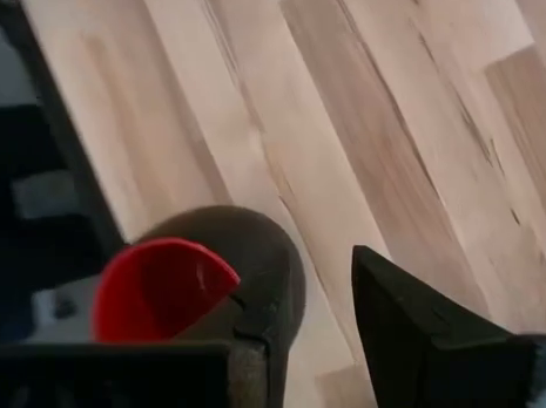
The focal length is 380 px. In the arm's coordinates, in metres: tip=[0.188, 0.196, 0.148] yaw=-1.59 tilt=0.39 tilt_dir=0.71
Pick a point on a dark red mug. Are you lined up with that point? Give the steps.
Dark red mug: at (159, 290)
Going straight down, the gripper lands at: (364, 208)
Offset right in the image ≈ -0.120 m
Offset up in the image ≈ -0.049 m
Image right, in the arm's axes = (cos(yaw), sin(yaw)) = (cos(-1.59), sin(-1.59)) = (-0.019, -1.000)
Image up, in the arm's axes = (-sin(yaw), cos(yaw)) = (1.000, -0.019)
Move = offset right × image right + offset up × image up = -0.120 × (-0.019, -1.000) + (-0.049) × (1.000, -0.019) = (-0.047, 0.121) m
Target = tip + move = (0.188, 0.196) + (-0.047, 0.121) = (0.141, 0.317) m
Distance to move = √((-0.047)² + 0.121²) = 0.130 m
Lined up (within 0.02 m)? 0.130 ≥ 0.02, so no
